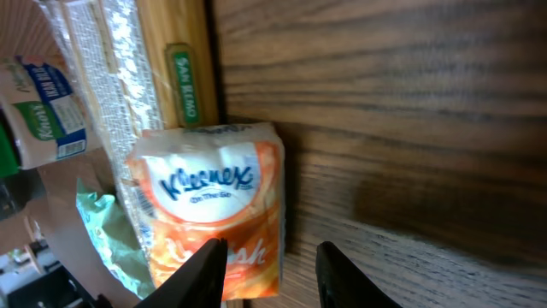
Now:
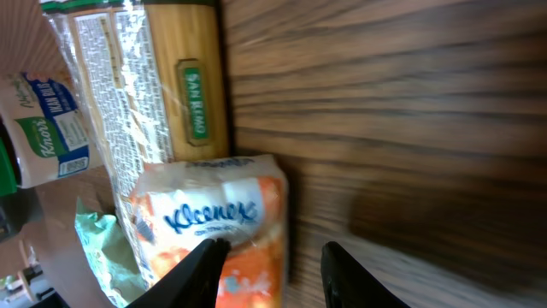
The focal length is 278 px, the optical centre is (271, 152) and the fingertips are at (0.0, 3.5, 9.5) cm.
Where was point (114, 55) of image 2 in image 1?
[105, 40]
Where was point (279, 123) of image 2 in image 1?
[267, 113]
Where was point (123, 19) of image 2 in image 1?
[112, 4]
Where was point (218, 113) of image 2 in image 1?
[209, 99]
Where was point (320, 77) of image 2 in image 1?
[303, 71]
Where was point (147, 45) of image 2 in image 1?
[136, 30]
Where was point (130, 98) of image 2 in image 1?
[122, 83]
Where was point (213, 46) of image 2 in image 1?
[202, 33]
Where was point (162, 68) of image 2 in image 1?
[152, 52]
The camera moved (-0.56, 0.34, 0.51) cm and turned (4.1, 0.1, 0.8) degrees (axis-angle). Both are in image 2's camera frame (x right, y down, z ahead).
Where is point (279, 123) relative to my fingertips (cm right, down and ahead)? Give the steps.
In image 1: (267, 113)
Lens distortion: small
With the camera's turn undone = (267, 113) rotated by (-4.1, -0.1, -0.8) degrees = (266, 133)
Parallax in x = 266 - 279 = -13 px
Pixels from centre = 266 - 271 = -5 px
Depth = (focal length · move right - pixels from centre · move ahead) / parallax = (278 · (-0.56) - (-5) · 0.51) / (-13) = (-155.68 - (-2.55)) / (-13) = -153.13 / (-13) = 11.8 cm
Right of the camera = (x - centre x) · depth / focal length = (279 - 271) · 11.8 / 278 = 0.3 cm
Down from the camera = (y - centre y) · depth / focal length = (123 - 152) · 11.8 / 278 = -1.2 cm
Offset = (right, down, depth) - fingertips = (0.3, -1.2, 11.8) - (0.0, 3.5, 9.5) = (0.3, -4.7, 2.3) cm
Is that point where the fingertips would close? no
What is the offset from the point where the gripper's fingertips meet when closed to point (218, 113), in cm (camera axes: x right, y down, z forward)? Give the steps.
In image 1: (209, 99)
Lens distortion: small
With the camera's turn undone = (209, 99) rotated by (-4.1, -0.1, -0.8) degrees = (209, 120)
Parallax in x = 209 - 218 = -9 px, too small to triangulate
Depth ≈ 11.5 cm
Right of the camera = (x - centre x) · depth / focal length = (218 - 271) · 11.5 / 278 = -2.2 cm
Down from the camera = (y - centre y) · depth / focal length = (113 - 152) · 11.5 / 278 = -1.6 cm
Offset = (right, down, depth) - fingertips = (-2.2, -1.6, 11.5) - (0.0, 3.5, 9.5) = (-2.2, -5.1, 2.0) cm
Is that point where the fingertips would close? no
